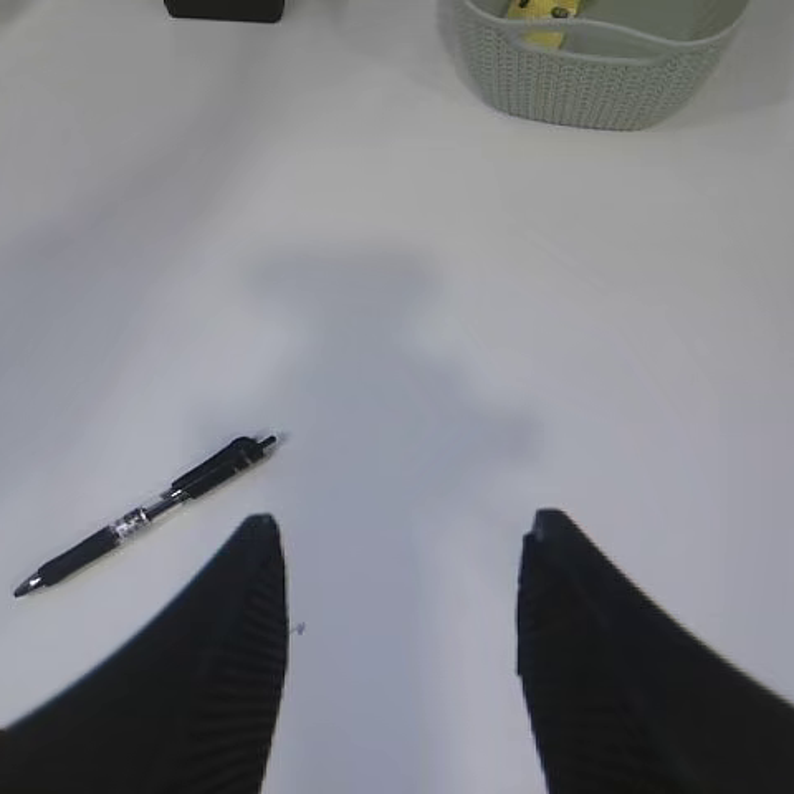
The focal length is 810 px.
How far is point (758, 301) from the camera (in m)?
0.438
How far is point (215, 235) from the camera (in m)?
0.474
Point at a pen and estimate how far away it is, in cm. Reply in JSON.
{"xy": [245, 450], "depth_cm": 42.2}
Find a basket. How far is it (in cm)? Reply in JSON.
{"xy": [631, 58], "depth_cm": 39.9}
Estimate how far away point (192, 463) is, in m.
0.431
